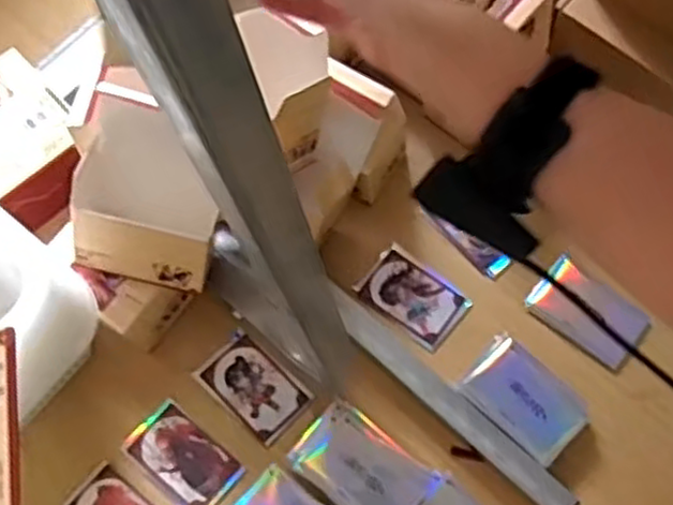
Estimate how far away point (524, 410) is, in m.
0.626
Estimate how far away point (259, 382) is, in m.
0.653
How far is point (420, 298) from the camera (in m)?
0.680
